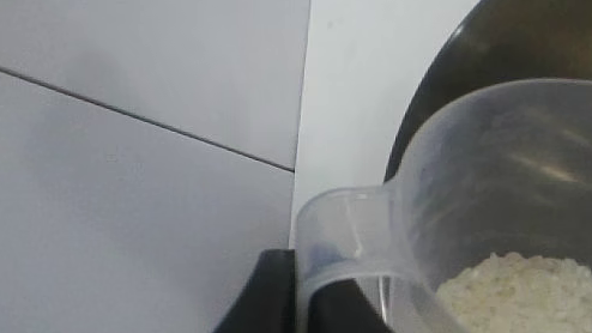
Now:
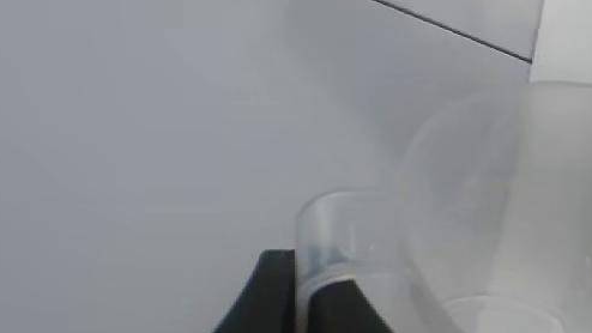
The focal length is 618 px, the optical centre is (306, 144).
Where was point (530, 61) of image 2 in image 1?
[292, 170]
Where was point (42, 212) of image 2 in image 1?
out of view
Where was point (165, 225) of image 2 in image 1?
out of view
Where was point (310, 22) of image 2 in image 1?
[49, 156]
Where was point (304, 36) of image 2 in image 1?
[44, 173]
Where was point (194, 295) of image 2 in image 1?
out of view
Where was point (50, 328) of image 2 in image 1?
out of view
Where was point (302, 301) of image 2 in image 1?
on the gripper
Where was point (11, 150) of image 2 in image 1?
out of view
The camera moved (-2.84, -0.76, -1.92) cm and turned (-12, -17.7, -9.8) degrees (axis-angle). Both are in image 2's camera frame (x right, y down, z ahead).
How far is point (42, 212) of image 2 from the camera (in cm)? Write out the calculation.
Match in image 1: out of view, so can't triangulate
Depth by eye ≈ 33.5 cm
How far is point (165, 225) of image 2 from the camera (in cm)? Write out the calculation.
Match in image 1: out of view, so can't triangulate
Depth by eye ≈ 35.7 cm
